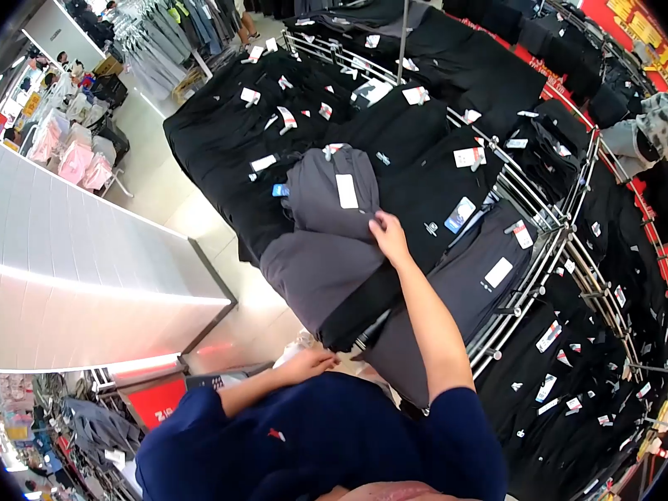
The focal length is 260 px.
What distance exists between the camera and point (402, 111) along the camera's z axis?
2.159 feet

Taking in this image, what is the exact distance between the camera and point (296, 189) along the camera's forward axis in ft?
2.220

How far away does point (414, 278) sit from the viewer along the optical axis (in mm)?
496

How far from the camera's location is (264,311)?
1428 mm

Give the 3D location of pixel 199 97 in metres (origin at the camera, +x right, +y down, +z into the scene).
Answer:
(-0.593, -0.671, 0.865)

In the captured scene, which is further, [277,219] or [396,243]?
[277,219]

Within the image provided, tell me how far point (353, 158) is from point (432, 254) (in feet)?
1.176

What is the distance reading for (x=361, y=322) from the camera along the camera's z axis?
0.619 meters

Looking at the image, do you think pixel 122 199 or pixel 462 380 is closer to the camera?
pixel 462 380

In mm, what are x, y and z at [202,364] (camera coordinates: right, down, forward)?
(-862, 749, 1405)

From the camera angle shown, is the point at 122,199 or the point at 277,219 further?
the point at 122,199

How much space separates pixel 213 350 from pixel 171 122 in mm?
1328

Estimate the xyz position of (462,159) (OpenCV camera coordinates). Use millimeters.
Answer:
(362, -257, 626)

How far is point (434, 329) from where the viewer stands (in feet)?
1.413

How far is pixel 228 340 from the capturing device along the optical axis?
142.6 cm

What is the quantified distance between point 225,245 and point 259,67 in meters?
1.185

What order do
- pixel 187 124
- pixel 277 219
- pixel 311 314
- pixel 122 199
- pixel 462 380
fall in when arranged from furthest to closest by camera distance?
pixel 122 199
pixel 187 124
pixel 277 219
pixel 311 314
pixel 462 380

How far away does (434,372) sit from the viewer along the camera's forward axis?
386 millimetres

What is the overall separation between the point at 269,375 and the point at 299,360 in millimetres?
72

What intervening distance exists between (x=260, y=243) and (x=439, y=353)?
512 millimetres

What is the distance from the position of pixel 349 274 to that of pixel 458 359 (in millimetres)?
353

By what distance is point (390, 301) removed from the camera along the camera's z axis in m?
0.701

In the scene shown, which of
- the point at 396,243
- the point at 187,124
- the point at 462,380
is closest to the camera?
the point at 462,380
